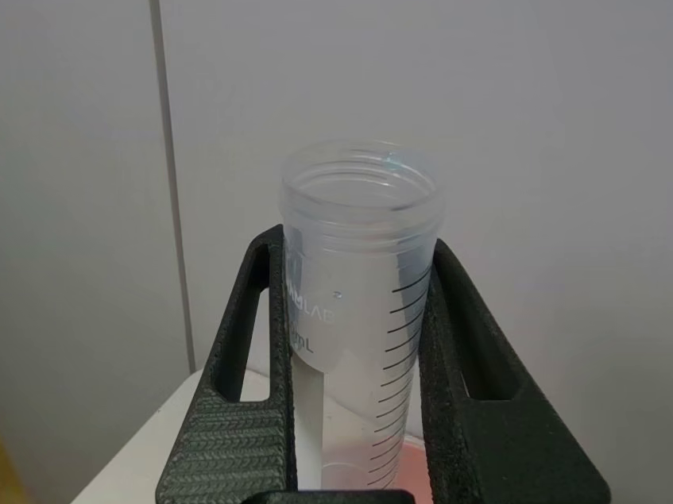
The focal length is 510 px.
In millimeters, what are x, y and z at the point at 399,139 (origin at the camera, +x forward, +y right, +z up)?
(237, 28, 51)

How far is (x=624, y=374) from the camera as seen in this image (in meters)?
0.253

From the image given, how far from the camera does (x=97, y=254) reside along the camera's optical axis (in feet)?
1.224

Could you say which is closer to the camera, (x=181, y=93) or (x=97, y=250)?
(x=181, y=93)

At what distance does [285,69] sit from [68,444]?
585mm

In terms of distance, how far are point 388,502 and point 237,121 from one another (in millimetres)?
233

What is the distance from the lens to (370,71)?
22.6 cm

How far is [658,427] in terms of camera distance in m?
0.260

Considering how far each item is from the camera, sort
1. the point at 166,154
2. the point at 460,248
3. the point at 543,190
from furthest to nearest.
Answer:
the point at 166,154 > the point at 460,248 > the point at 543,190

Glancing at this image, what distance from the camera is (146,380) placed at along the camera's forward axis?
0.441 m

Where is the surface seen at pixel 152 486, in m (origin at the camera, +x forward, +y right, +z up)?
(0.291, -0.108, -0.138)

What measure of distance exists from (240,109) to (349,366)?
0.187 metres

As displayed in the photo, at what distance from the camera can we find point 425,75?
21.8 cm

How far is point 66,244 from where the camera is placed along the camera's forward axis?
0.384m

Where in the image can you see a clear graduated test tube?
(359, 297)

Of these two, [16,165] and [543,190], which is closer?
[543,190]

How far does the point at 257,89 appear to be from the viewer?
0.251m

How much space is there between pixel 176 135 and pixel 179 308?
135mm
